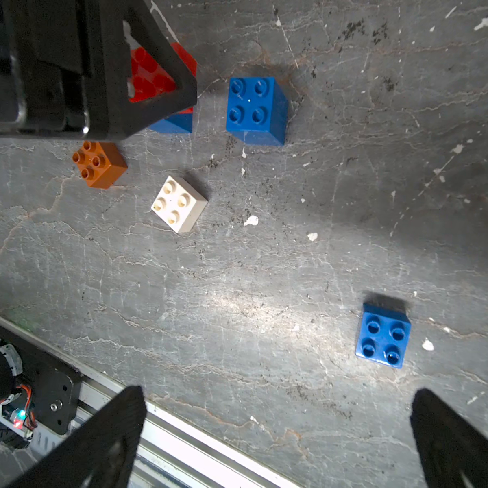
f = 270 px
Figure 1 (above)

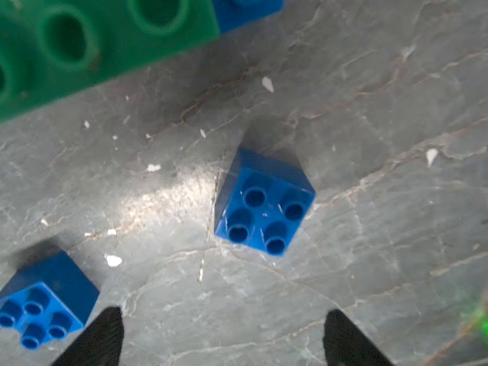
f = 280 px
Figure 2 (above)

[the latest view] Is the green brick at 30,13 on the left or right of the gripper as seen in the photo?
left
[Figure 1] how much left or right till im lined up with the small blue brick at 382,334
68 mm to the right
